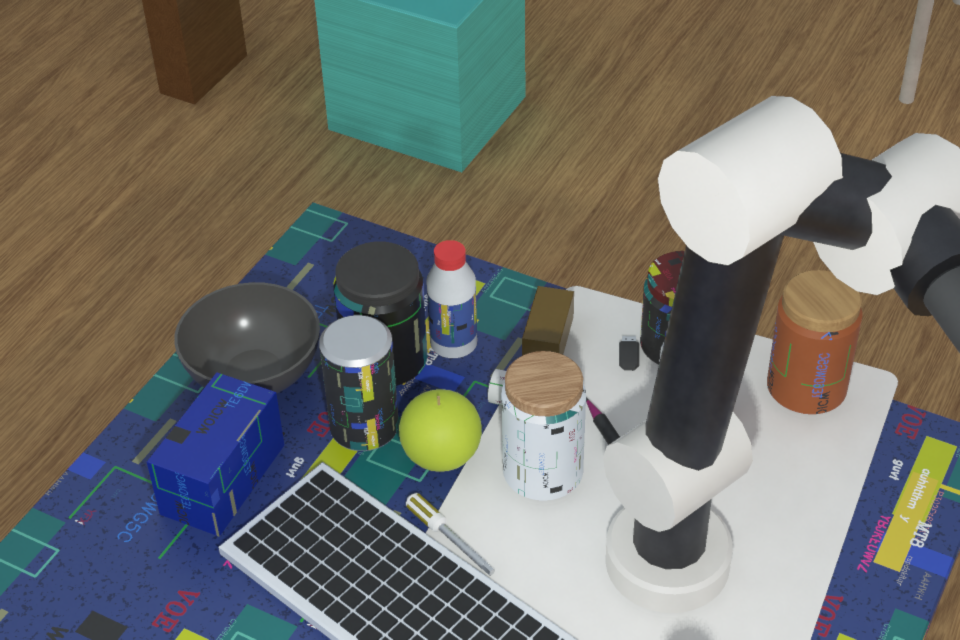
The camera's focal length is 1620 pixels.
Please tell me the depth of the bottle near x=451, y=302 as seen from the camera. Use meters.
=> 1.57m
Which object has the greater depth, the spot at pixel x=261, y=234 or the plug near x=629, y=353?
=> the spot at pixel x=261, y=234
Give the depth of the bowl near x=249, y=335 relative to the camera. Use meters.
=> 1.64m
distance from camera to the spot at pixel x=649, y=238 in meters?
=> 2.89m
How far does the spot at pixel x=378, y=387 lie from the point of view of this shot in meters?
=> 1.48m
